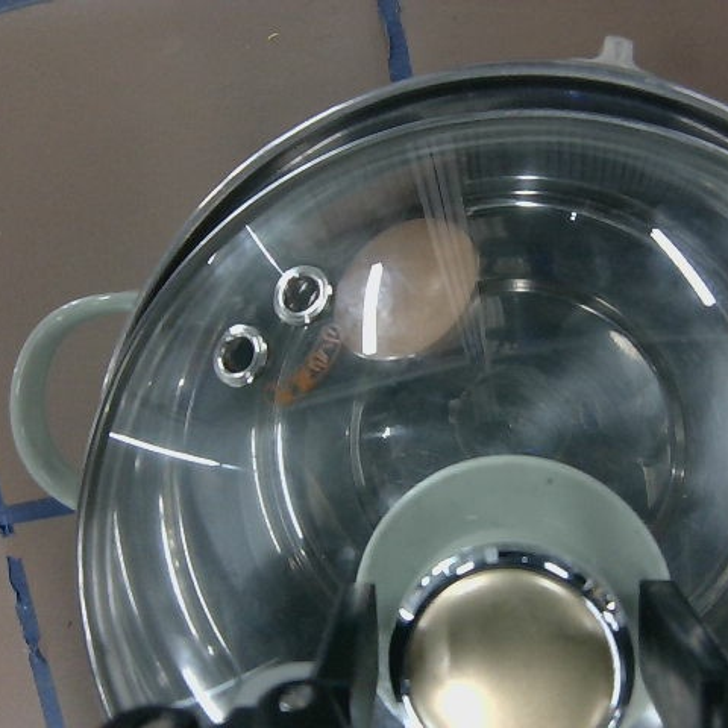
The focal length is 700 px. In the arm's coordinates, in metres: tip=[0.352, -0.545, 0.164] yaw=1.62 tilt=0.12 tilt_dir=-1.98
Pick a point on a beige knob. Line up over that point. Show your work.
Beige knob: pixel (511, 643)
Going straight down, the gripper lands at: (507, 622)
Error right in the image ≈ 0.002 m
Error up in the image ≈ 0.006 m (as if seen from straight overhead; perspective puts the point's pixel below the landing spot)
Image right, in the arm's axes = (cos(yaw), sin(yaw)) = (cos(1.62), sin(1.62)) = (-0.049, 0.999)
Image up, in the arm's axes = (-sin(yaw), cos(yaw)) = (-0.999, -0.049)
Move = error right × image right + error up × image up = 0.002 × (-0.049, 0.999) + 0.006 × (-0.999, -0.049) = (-0.006, 0.002) m
Goal = tip + move = (0.352, -0.545) + (-0.006, 0.002) = (0.346, -0.543) m
Length of the move = √((-0.006)² + 0.002²) = 0.006 m
Lined up already (within 0.02 m)? 0.006 < 0.02, so yes
